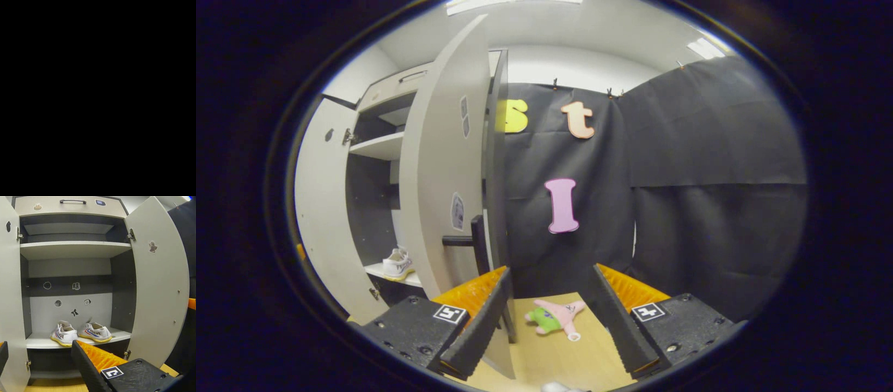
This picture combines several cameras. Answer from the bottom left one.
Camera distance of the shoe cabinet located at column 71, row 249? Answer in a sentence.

Its depth is about 496 millimetres.

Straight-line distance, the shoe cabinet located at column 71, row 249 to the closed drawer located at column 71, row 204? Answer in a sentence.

I'd say 229 millimetres.

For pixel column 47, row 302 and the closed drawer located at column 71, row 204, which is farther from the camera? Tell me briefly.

Probably pixel column 47, row 302.

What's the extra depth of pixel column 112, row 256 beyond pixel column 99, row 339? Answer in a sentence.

I'd say 234 millimetres.

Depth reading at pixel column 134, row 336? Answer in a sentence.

That's 527 millimetres.

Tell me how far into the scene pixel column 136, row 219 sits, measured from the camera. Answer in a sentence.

It's roughly 427 millimetres from the lens.

